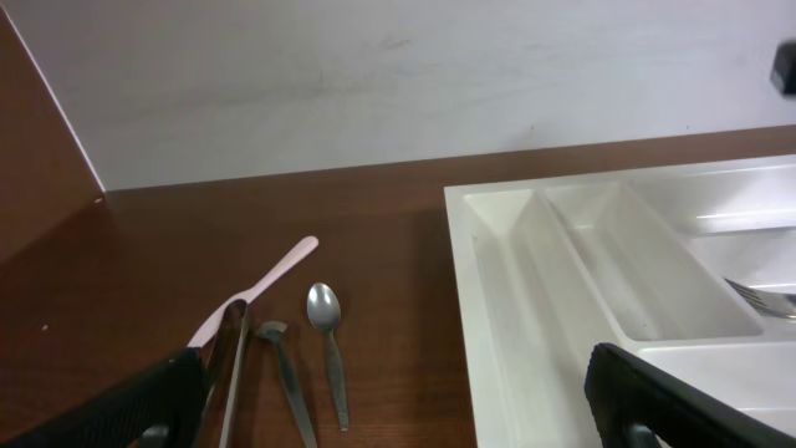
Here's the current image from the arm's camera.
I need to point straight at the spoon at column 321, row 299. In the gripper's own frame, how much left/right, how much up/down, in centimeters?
6.4 centimeters left, 12.8 centimeters down

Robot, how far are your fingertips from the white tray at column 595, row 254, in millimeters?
341 millimeters

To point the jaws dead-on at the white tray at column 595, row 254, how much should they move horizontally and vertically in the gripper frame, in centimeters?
18.5 centimeters right, 12.1 centimeters down

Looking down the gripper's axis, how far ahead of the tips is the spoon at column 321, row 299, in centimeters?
20.0 centimeters

